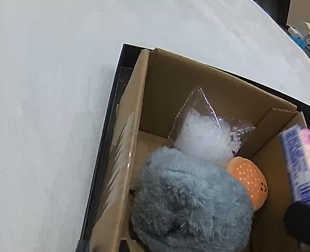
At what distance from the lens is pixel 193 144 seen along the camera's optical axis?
20.9 cm

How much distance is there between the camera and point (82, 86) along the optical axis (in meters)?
0.29

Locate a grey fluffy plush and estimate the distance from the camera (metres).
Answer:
(190, 215), 0.153 metres

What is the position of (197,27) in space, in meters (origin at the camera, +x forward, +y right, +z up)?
(0.448, 0.074, 0.164)

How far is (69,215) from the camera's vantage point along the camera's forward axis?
20.4 centimetres

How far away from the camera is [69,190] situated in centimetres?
21.7

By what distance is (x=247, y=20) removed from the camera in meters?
0.53

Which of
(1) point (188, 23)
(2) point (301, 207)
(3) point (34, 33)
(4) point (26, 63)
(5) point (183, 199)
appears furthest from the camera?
(1) point (188, 23)

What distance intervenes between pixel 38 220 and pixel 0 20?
29.7 cm

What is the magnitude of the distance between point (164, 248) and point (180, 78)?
0.12 metres

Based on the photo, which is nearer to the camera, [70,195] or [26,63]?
[70,195]

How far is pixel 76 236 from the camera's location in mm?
194

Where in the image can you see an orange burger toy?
(249, 182)

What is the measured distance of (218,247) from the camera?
0.15m

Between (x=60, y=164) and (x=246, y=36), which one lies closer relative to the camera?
(x=60, y=164)

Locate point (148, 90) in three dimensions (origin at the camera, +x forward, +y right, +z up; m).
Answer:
(0.223, -0.005, 0.028)

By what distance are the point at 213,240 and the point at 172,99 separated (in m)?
0.12

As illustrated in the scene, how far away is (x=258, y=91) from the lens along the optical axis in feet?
0.69

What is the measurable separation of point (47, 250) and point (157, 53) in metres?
0.16
